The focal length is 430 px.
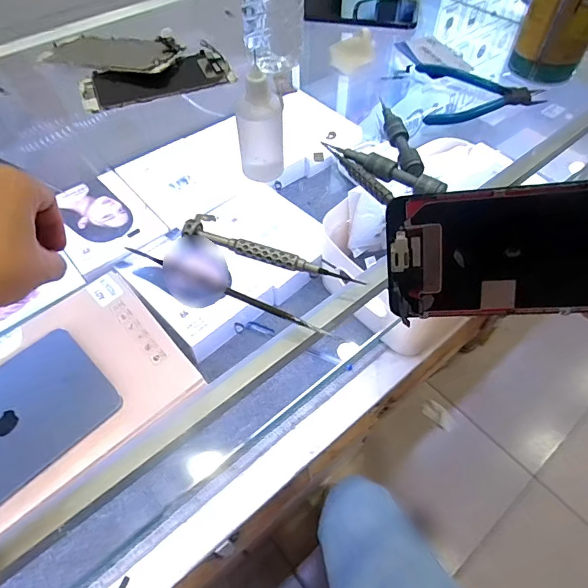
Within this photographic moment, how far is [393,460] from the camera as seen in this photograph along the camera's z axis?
3.705 feet

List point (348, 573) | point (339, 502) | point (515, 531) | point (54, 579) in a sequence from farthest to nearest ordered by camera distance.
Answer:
point (515, 531) > point (339, 502) > point (348, 573) > point (54, 579)

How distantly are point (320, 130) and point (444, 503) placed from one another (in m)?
0.947

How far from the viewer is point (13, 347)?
0.489 meters

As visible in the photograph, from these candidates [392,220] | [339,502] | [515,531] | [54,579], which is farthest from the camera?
[515,531]

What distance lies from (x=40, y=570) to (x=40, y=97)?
0.692m

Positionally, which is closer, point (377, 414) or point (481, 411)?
point (377, 414)

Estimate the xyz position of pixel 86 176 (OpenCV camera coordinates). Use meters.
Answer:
(-0.338, -0.192, 0.700)

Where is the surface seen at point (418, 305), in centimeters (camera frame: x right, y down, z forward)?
(7.6, 0.7, 26.1)

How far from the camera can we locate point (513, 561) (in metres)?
0.995

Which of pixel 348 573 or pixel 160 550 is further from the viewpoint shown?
pixel 348 573

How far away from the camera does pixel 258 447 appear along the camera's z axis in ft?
1.615

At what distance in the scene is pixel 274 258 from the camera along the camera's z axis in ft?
0.948

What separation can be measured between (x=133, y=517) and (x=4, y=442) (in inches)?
5.86

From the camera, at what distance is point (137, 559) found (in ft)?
1.417

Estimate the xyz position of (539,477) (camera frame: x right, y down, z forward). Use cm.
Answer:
(60.6, 45.2, 106.0)

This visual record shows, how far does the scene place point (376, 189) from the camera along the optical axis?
32.8cm

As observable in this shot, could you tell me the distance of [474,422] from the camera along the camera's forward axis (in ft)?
3.735

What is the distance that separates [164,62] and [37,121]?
0.417 meters

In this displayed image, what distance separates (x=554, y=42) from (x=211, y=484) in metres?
0.552

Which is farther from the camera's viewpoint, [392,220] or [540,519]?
[540,519]

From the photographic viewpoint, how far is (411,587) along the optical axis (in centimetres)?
50.0

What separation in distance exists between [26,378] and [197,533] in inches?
9.58
